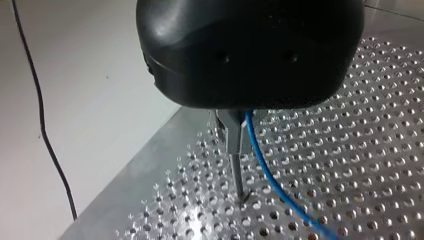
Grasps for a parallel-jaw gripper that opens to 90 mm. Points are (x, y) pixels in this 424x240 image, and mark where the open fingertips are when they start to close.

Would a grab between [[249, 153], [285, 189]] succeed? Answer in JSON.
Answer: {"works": true}

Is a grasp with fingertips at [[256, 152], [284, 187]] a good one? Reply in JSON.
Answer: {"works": true}

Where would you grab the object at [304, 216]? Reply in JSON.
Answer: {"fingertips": [[259, 154], [315, 224]]}

